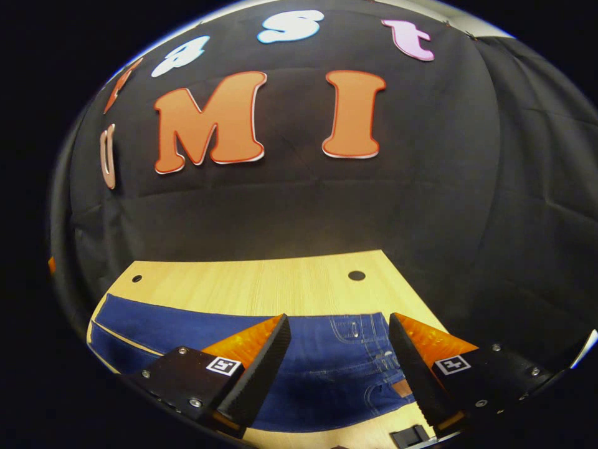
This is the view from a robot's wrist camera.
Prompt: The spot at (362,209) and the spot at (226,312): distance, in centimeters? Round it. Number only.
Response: 53

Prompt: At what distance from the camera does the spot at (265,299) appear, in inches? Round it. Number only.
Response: 20

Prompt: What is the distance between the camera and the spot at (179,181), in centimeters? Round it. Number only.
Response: 52

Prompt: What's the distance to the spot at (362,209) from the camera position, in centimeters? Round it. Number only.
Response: 61

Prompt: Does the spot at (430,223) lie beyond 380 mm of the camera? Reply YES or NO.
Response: YES

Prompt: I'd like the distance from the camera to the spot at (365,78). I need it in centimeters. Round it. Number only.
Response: 38

